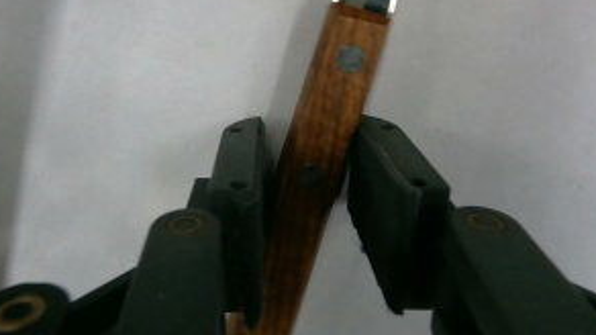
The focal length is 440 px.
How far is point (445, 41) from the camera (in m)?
0.105
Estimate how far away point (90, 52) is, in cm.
10.6
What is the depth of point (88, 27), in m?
0.105
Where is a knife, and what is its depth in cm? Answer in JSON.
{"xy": [311, 164], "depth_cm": 8.8}
